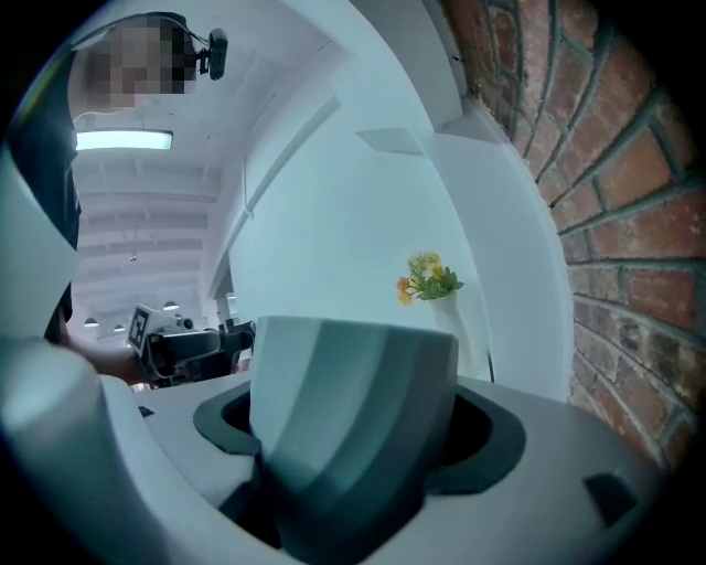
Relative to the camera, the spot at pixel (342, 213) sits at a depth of 72.0 cm.
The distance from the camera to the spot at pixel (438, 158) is 33.5 cm.
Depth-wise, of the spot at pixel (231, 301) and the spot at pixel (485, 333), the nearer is the spot at pixel (485, 333).
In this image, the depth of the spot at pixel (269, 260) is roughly 117.5 cm.
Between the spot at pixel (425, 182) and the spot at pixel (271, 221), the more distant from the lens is the spot at pixel (271, 221).
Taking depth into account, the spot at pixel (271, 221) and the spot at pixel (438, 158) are 113.5 cm apart.
